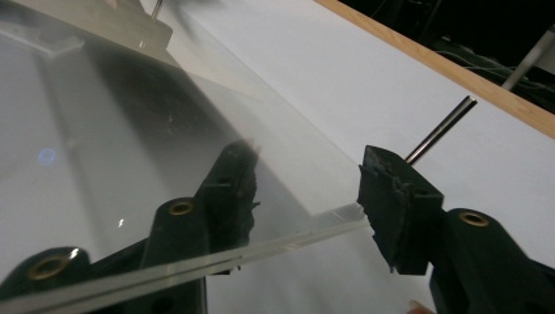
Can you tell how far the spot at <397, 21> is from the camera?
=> about 154.4 centimeters
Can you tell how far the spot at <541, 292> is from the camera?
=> about 4.8 centimeters
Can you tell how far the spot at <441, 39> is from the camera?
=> about 178.7 centimeters
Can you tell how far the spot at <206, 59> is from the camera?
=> about 24.9 centimeters
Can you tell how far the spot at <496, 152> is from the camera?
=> about 21.0 centimeters
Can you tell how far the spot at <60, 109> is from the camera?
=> about 18.7 centimeters
